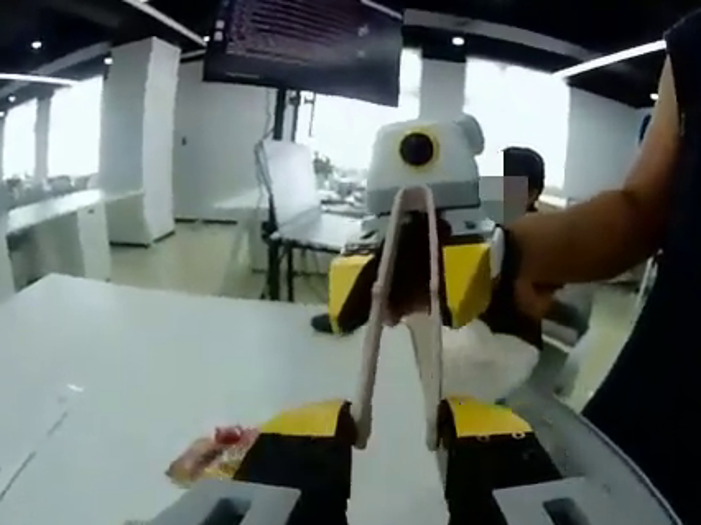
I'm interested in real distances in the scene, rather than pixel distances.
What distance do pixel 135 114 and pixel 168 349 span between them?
3.876m

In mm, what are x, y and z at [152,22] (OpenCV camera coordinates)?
(-2415, -2698, 2817)

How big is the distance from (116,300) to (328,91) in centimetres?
79.9

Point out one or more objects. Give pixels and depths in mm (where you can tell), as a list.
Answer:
- small red-and-orange packet (213,456): 376 mm
- white table (101,362)

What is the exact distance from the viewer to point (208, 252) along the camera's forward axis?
3568 millimetres

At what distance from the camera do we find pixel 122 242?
364.8 centimetres

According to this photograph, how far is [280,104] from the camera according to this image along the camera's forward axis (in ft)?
2.948

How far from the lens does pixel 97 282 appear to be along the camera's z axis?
87.4 centimetres

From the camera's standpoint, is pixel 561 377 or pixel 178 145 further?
pixel 178 145

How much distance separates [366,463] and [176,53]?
492.7cm

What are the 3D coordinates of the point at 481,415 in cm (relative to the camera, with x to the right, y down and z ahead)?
(3.7, 4.5, 8.9)

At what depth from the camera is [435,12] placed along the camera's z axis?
9.271 ft

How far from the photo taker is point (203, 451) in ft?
1.225

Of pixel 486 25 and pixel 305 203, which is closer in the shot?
pixel 305 203

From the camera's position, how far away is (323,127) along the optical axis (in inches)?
164.14

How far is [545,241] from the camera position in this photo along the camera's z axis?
0.958 ft

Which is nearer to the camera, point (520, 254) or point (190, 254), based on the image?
point (520, 254)

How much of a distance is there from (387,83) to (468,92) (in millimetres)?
3804
